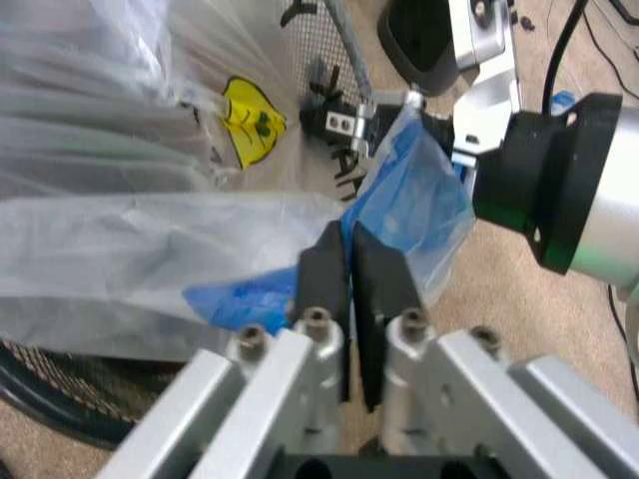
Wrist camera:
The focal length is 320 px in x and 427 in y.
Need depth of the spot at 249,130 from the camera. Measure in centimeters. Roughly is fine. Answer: About 24 cm.
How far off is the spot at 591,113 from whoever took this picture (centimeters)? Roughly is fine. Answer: About 15 cm.
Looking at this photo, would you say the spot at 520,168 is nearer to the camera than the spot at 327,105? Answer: Yes.
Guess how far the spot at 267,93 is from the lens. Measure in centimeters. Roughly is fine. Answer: About 25 cm.
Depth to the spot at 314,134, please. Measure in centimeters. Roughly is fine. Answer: About 26 cm.
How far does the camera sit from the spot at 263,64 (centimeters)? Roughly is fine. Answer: About 24 cm.
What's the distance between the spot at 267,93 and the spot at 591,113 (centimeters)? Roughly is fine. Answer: About 20 cm.
